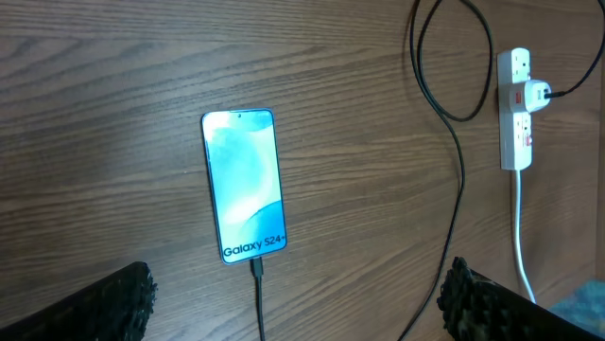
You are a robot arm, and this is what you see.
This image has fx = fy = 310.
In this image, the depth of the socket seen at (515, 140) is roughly 52.5 centimetres.
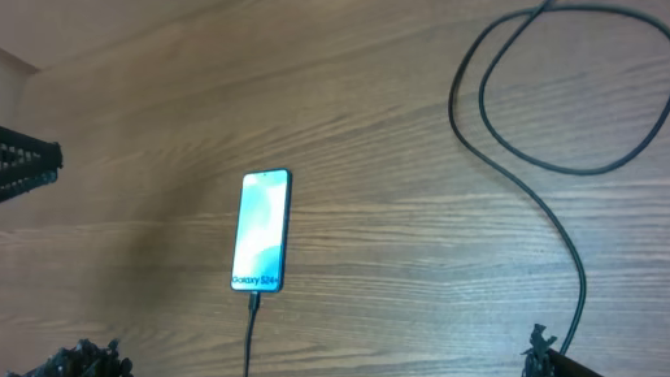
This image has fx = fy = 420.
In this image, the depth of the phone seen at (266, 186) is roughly 55.6 centimetres.
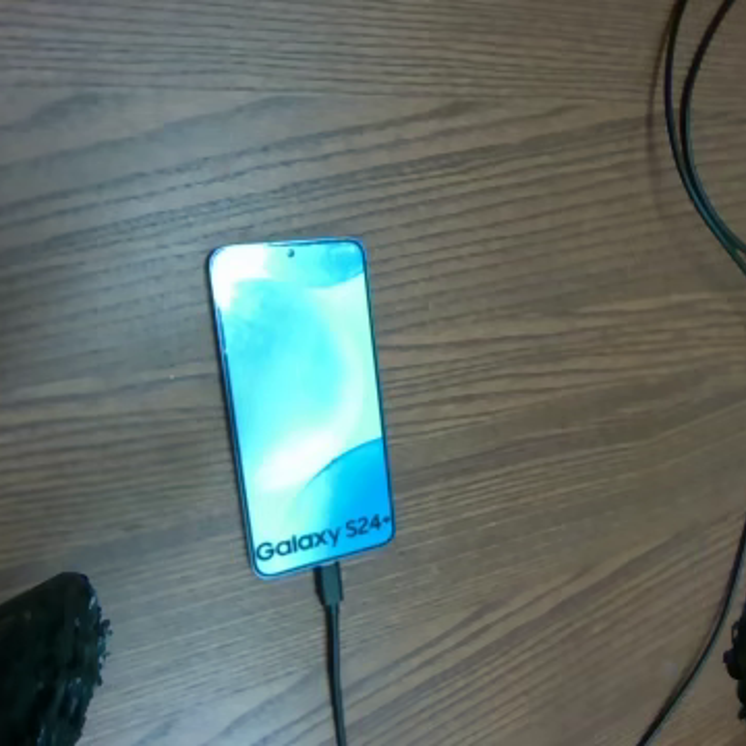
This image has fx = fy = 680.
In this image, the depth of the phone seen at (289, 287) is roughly 31.6 centimetres.
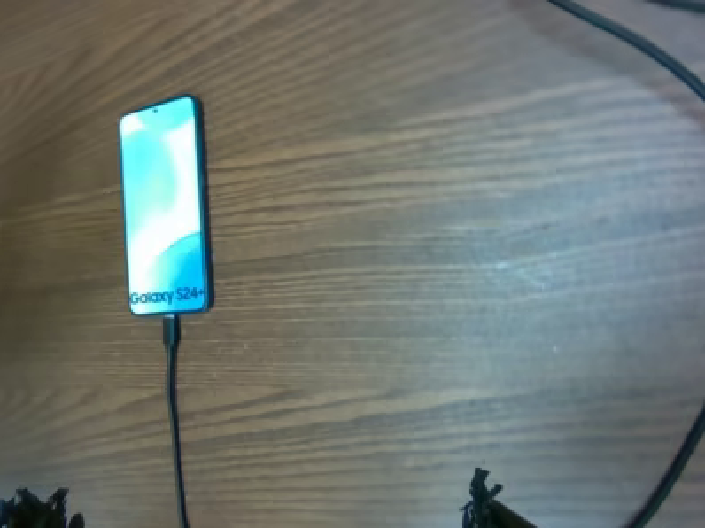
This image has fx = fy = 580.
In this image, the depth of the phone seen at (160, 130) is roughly 42.8 centimetres.
